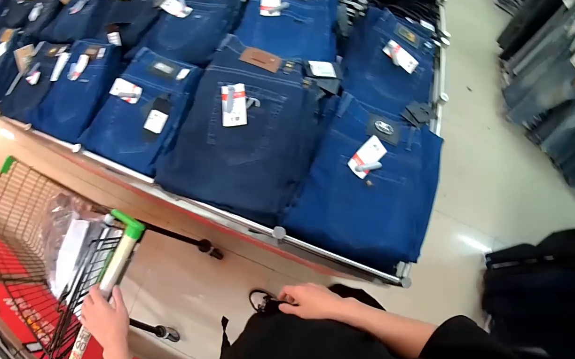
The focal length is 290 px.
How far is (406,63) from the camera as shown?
0.696 meters

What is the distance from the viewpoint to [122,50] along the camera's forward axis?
70.8cm

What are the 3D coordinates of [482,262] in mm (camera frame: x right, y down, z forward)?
(1105, 427, 1294)

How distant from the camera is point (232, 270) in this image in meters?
1.285

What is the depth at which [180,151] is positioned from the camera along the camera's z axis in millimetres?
596

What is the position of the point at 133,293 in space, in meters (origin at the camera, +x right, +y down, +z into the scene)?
(-0.735, 0.554, 1.183)

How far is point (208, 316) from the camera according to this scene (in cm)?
118.7

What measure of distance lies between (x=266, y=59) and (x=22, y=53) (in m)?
1.065

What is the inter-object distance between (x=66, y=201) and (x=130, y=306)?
24.94 inches

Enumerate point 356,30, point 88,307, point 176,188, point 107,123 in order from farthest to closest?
point 356,30 > point 107,123 > point 176,188 > point 88,307

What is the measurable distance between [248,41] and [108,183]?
49.54 inches

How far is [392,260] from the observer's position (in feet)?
1.865

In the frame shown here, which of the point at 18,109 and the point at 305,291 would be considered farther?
the point at 18,109

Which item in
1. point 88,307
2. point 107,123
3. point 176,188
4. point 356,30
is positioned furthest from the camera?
point 356,30

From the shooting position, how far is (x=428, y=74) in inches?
28.60

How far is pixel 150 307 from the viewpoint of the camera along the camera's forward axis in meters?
1.178

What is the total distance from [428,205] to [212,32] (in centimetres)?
69.8

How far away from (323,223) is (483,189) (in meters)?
1.518

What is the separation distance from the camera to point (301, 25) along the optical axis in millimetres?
683

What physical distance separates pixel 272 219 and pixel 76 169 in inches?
54.71

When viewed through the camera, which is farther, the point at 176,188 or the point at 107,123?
the point at 107,123

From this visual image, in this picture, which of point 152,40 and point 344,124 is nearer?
point 344,124

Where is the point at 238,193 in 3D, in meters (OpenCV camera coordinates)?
(-0.100, 0.028, 0.587)
